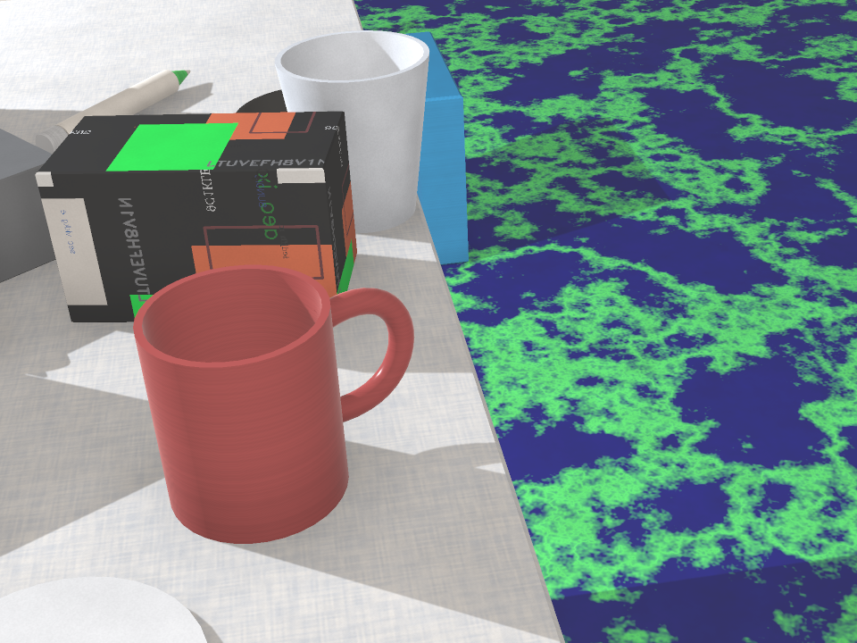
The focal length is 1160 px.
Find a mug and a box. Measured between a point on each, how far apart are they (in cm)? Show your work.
Mug: pixel (263, 411), depth ≈ 38.3 cm
Box: pixel (195, 203), depth ≈ 50.8 cm
Gap across the image ≈ 9.4 cm
Depth gap = 50.8 - 38.3 = 12.5 cm
Straight-line distance = √(gap across the image² + depth gap²) = √(9.4² + 12.5²) = 15.6 cm
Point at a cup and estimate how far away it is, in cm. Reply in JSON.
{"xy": [367, 111], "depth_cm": 56.5}
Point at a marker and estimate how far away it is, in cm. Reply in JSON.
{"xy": [117, 105], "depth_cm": 74.9}
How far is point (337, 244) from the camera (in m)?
0.53
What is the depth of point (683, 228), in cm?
213.7
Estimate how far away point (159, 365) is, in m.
0.38
